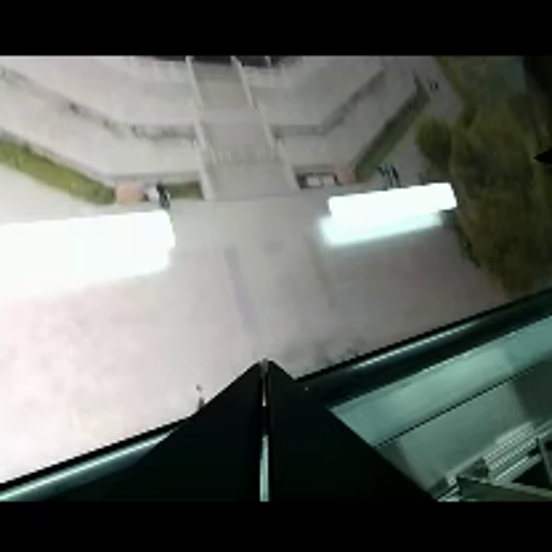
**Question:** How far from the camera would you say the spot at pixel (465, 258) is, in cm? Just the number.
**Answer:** 64.5

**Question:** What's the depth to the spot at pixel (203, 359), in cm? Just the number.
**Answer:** 43.3

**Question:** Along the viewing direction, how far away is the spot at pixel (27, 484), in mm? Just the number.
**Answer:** 345

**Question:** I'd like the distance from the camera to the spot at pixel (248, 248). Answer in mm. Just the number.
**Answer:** 481

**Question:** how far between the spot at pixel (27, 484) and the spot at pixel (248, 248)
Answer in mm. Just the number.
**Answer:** 224

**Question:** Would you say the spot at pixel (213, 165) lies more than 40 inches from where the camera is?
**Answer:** No.

